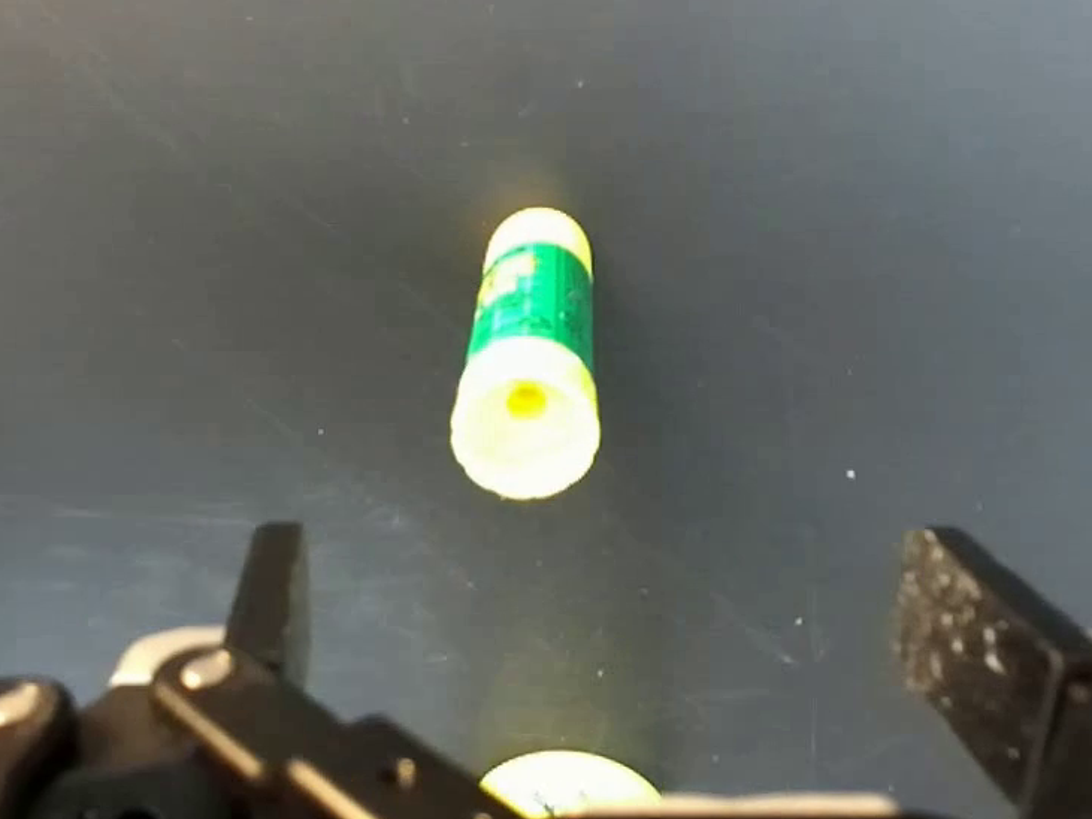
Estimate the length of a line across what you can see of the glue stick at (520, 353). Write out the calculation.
Actual size ≈ 2.7 cm
Edges: (468, 353), (592, 353)
Size in pixels = 592 - 468 = 124 px
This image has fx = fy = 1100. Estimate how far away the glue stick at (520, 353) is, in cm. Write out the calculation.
Depth = focal length · actual size / size in pixels = 1100 · 2.7 / 124 = 24.0 cm
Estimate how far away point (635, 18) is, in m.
0.29
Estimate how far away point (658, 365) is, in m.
0.34
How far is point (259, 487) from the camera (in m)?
0.38
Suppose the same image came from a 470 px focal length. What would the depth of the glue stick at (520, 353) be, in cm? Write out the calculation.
Depth = focal length · actual size / size in pixels = 470 · 2.7 / 124 = 10.2 cm
